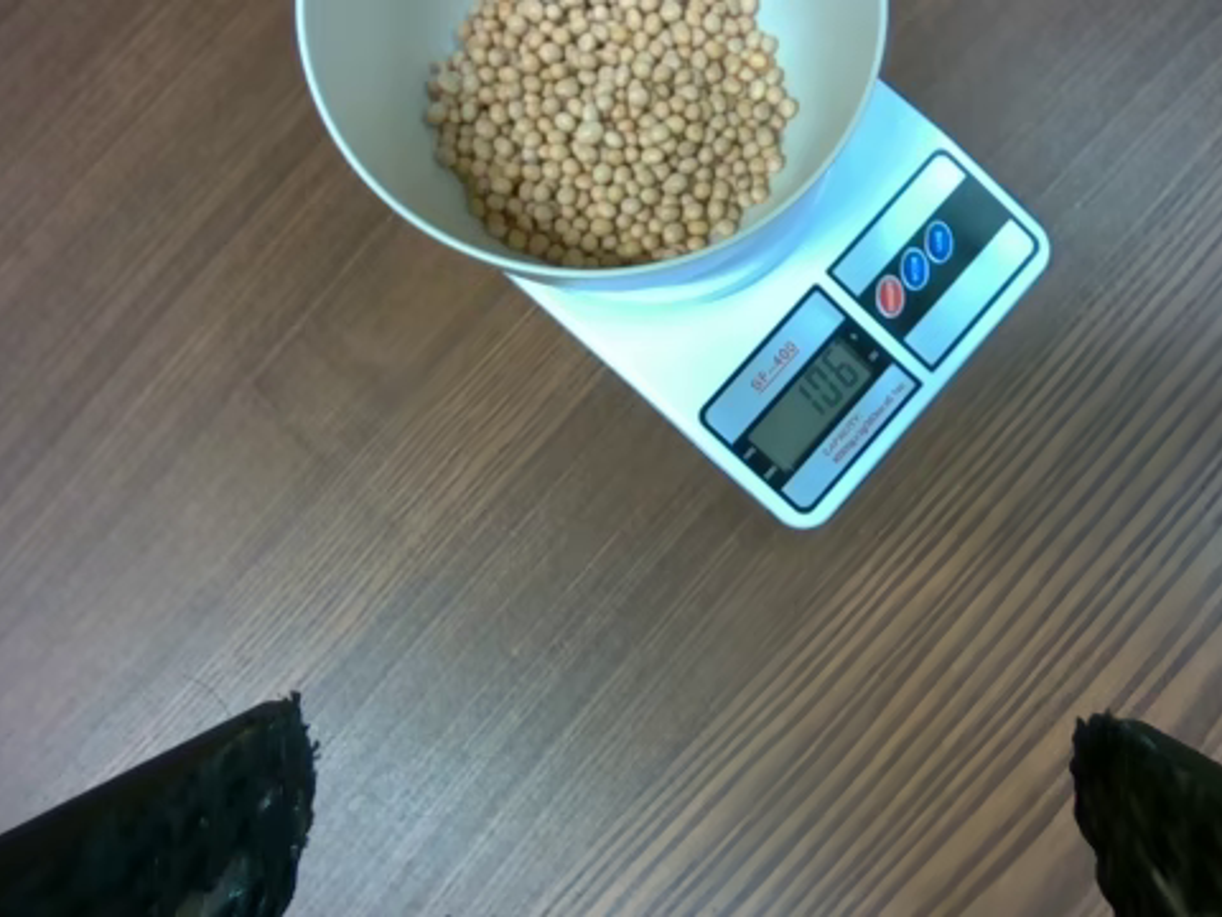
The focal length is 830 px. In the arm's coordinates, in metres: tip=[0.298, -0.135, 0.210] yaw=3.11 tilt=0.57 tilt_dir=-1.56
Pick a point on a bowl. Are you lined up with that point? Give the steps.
Bowl: pixel (375, 42)
Spot straight below the gripper: (726, 616)
Gap right in the image ≈ -0.111 m
Gap up in the image ≈ 0.181 m
Image right, in the arm's axes = (cos(yaw), sin(yaw)) = (cos(3.11), sin(3.11)) = (-1.000, 0.032)
Image up, in the arm's axes = (-sin(yaw), cos(yaw)) = (-0.032, -1.000)
Move = gap right × image right + gap up × image up = -0.111 × (-1.000, 0.032) + 0.181 × (-0.032, -1.000) = (0.105, -0.185) m
Target = tip + move = (0.298, -0.135) + (0.105, -0.185) = (0.403, -0.320) m
Length of the move = √(0.105² + (-0.185)²) = 0.213 m
Lined up (within 0.02 m)? 0.213 ≥ 0.02, so no
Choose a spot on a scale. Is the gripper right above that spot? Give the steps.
Scale: pixel (795, 365)
Spot straight below the gripper: (726, 616)
Gap right in the image ≈ 0.025 m
Gap up in the image ≈ 0.093 m
Image right, in the arm's axes = (cos(yaw), sin(yaw)) = (cos(3.11), sin(3.11)) = (-1.000, 0.032)
Image up, in the arm's axes = (-sin(yaw), cos(yaw)) = (-0.032, -1.000)
Move = gap right × image right + gap up × image up = 0.025 × (-1.000, 0.032) + 0.093 × (-0.032, -1.000) = (-0.028, -0.092) m
Target = tip + move = (0.298, -0.135) + (-0.028, -0.092) = (0.270, -0.227) m
Length of the move = √((-0.028)² + (-0.092)²) = 0.096 m
Lined up (within 0.02 m)? 0.096 ≥ 0.02, so no
